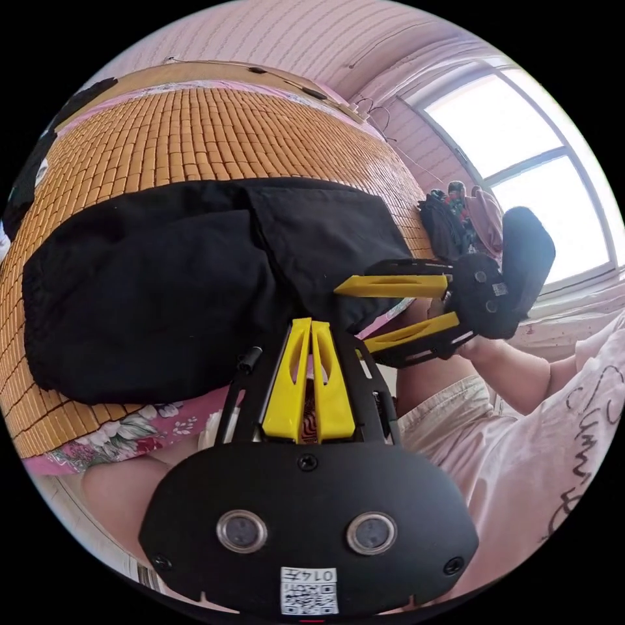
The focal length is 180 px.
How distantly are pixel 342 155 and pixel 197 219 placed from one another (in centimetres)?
49.7

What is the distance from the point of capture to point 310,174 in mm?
299

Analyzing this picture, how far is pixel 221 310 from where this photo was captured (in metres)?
0.156

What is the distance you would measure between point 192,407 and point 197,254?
149 millimetres

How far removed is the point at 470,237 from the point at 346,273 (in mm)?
615

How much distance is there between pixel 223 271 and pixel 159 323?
7.5 cm

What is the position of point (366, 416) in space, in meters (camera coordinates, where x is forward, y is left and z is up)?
(0.064, -0.020, -0.038)

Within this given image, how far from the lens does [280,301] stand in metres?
0.194

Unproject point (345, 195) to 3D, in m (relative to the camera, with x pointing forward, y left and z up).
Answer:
(0.295, -0.056, 0.231)

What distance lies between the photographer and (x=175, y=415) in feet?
0.451

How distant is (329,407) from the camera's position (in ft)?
0.225

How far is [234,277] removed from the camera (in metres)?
0.163

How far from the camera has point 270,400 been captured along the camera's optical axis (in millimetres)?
70

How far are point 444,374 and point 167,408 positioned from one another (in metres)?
0.411

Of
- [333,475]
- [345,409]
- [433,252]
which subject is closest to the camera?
[333,475]

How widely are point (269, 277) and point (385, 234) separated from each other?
11.04 inches

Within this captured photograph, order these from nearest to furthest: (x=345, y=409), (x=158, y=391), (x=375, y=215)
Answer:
(x=345, y=409), (x=158, y=391), (x=375, y=215)

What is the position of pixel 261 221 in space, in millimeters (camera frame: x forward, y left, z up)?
(191, 63, 113)

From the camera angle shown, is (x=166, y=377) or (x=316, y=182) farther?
(x=316, y=182)

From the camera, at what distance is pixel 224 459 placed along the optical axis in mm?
43

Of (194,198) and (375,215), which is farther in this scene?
(375,215)

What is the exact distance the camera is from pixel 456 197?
0.474 metres
